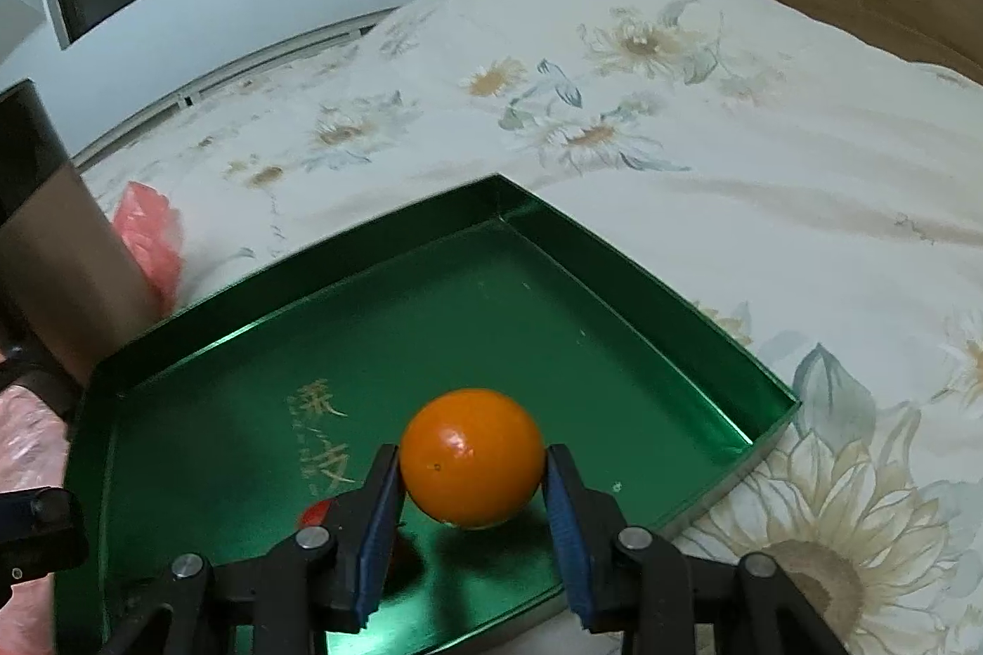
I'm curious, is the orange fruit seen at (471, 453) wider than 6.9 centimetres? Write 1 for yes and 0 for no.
0
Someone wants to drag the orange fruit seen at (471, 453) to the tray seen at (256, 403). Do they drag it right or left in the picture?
Left.
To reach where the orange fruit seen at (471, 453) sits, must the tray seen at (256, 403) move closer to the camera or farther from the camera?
Closer.
